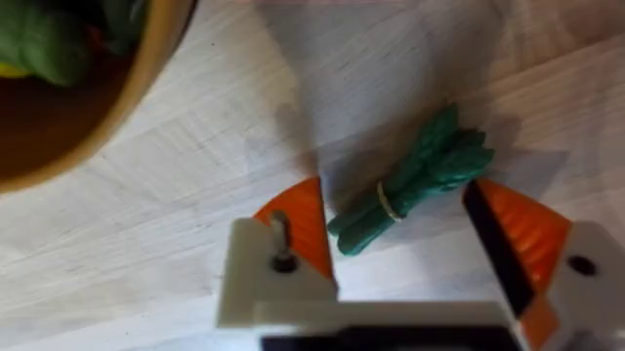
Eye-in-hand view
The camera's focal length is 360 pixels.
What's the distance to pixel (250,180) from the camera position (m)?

~0.202 m

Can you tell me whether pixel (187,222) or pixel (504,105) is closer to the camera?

pixel (504,105)

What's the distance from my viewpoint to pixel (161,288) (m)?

~0.272 m

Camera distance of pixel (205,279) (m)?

~0.262 m

